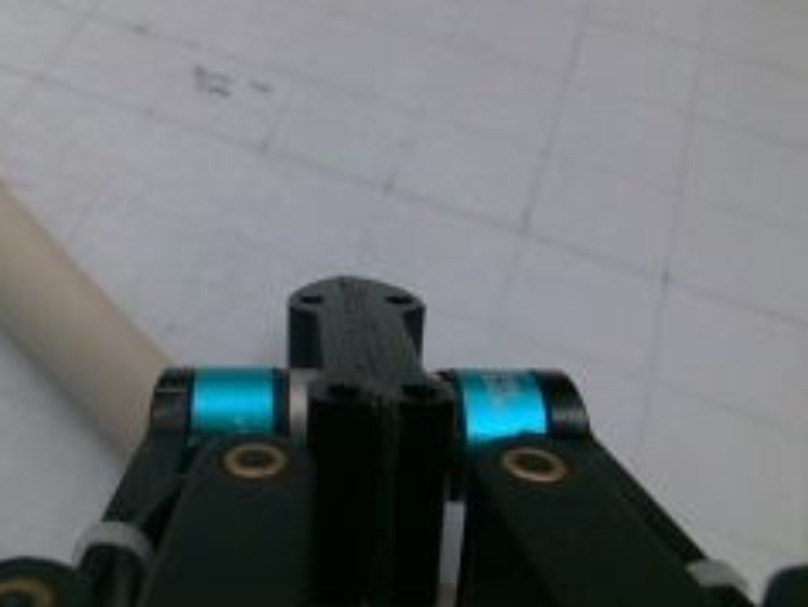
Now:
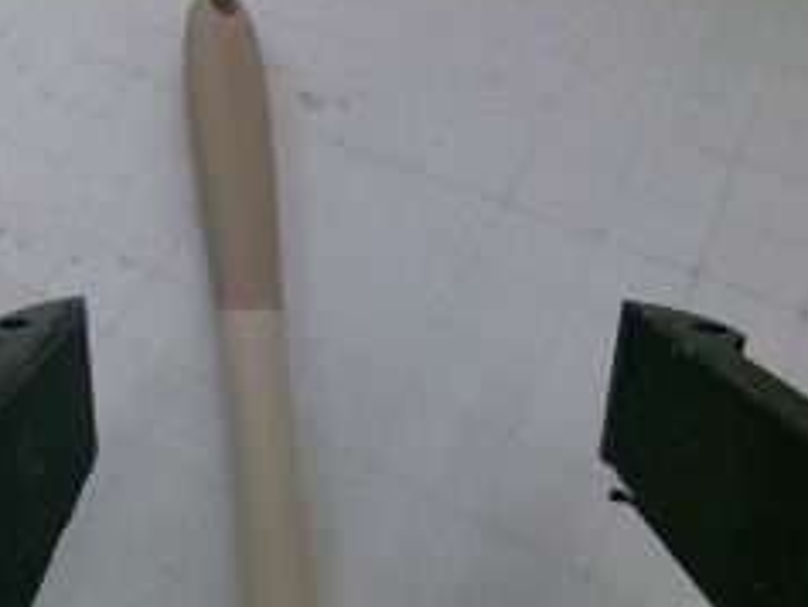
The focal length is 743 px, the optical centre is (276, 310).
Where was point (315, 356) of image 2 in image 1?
hidden
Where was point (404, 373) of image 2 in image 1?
hidden
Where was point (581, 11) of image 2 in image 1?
out of view
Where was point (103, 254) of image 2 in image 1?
out of view
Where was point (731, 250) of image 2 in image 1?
out of view
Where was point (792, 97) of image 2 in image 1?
out of view
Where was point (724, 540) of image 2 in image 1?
on the gripper
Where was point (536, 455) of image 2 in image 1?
out of view
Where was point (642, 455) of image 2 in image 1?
on the gripper
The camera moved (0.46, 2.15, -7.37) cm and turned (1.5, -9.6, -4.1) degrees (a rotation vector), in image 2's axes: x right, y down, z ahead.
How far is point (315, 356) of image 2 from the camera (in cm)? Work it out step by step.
In image 1: hidden, so can't triangulate
Depth: about 17.5 cm
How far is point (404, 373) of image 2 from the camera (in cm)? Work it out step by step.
In image 1: hidden, so can't triangulate
Depth: about 17.0 cm
